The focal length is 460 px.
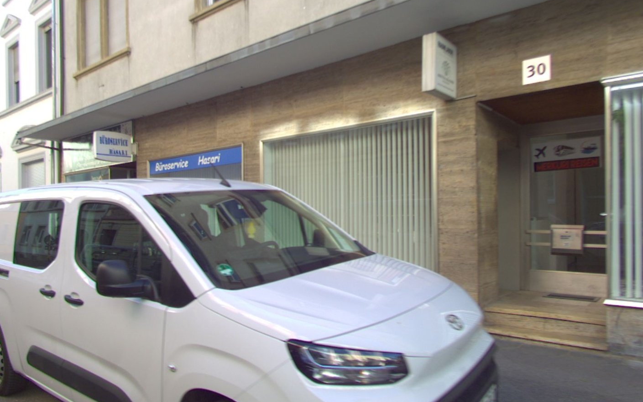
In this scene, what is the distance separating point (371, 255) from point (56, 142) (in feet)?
39.7

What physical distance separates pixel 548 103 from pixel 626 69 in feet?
6.49

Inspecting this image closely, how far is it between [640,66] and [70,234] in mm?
5077

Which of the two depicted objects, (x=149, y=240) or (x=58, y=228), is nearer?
(x=58, y=228)

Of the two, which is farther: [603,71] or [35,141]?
[35,141]

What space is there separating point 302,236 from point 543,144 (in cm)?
508

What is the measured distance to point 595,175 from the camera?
34.4ft

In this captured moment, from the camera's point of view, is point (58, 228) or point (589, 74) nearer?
point (58, 228)

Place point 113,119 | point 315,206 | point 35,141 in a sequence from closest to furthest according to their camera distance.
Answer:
point 315,206 → point 113,119 → point 35,141

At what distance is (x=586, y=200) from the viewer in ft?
34.7

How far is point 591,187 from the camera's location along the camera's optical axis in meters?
10.6

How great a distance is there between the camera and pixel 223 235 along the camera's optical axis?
2.47 metres

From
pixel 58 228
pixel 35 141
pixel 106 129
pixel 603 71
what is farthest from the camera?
pixel 35 141

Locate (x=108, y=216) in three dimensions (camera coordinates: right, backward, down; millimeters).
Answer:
(-1439, -2946, 102)

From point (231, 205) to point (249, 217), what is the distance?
0.47 feet

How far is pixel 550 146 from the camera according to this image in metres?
6.62

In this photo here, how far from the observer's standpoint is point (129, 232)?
256 centimetres

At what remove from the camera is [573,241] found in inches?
249

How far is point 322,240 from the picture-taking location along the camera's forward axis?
329cm

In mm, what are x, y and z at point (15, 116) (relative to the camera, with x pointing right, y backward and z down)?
(-10106, -14210, -2705)

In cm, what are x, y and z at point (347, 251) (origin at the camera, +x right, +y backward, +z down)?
(17, -300, 32)

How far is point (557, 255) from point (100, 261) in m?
7.06

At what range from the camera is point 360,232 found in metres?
3.45
